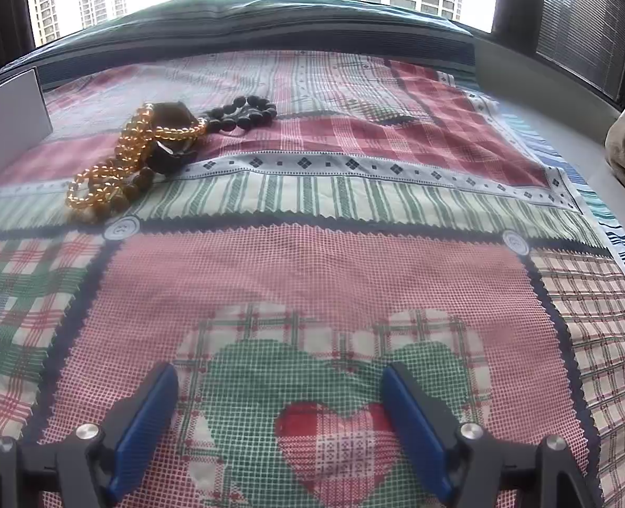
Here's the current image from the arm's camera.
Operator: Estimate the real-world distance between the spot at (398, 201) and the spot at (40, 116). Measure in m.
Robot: 0.421
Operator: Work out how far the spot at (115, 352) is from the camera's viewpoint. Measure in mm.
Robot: 108
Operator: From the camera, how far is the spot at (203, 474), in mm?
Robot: 82
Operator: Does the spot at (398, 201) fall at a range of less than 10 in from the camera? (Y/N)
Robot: Y.
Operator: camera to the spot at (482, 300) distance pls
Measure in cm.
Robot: 14.6
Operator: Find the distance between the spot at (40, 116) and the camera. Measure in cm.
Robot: 26.9
